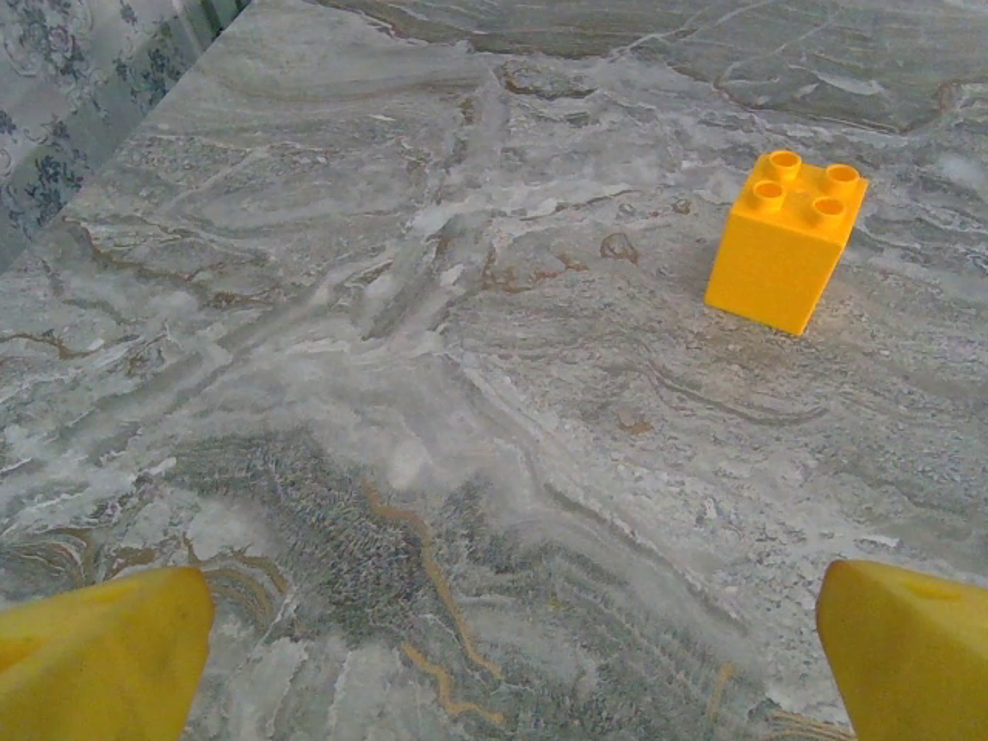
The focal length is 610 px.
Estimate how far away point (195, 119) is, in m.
0.297
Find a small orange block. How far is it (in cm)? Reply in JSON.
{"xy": [791, 223], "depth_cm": 16.8}
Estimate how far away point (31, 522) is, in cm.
17.1
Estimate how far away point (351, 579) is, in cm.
15.5
